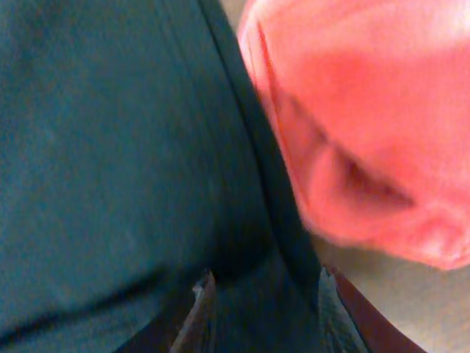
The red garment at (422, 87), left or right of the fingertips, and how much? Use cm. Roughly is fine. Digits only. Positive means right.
5
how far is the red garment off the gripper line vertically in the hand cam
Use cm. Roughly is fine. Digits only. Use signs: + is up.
5
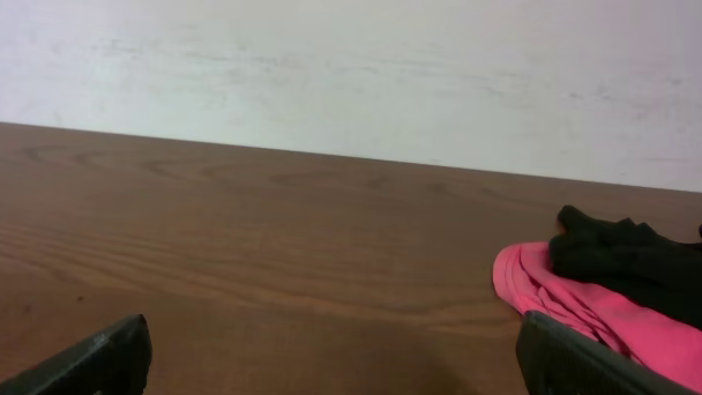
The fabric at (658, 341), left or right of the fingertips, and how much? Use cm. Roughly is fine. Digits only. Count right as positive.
24
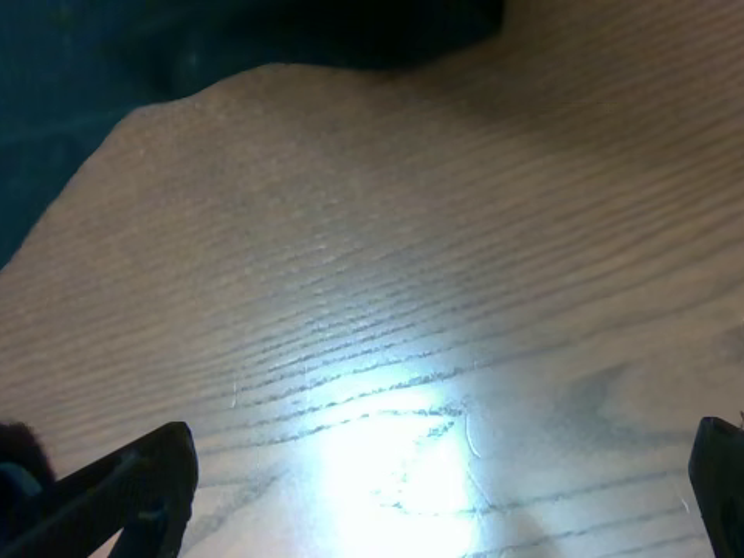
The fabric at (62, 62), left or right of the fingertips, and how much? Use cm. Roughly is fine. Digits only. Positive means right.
-15
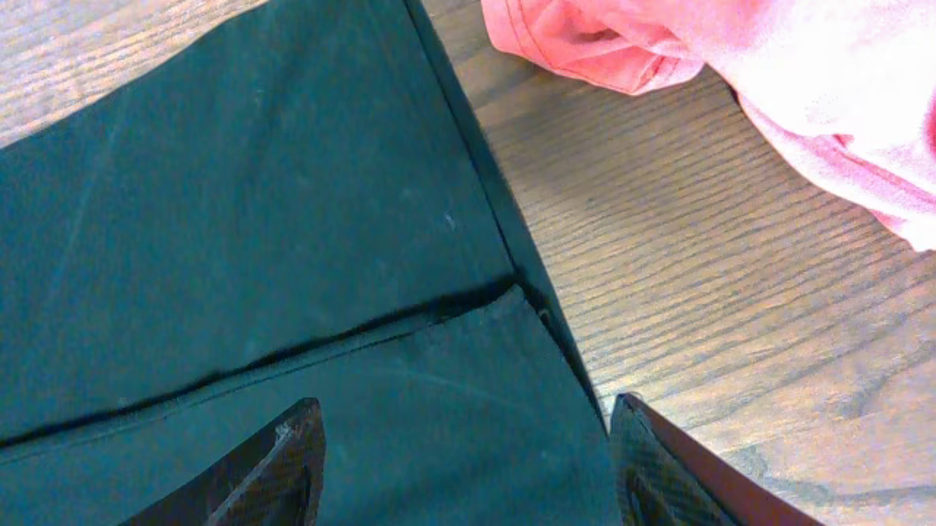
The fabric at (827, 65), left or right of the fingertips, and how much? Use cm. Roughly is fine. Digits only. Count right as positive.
14
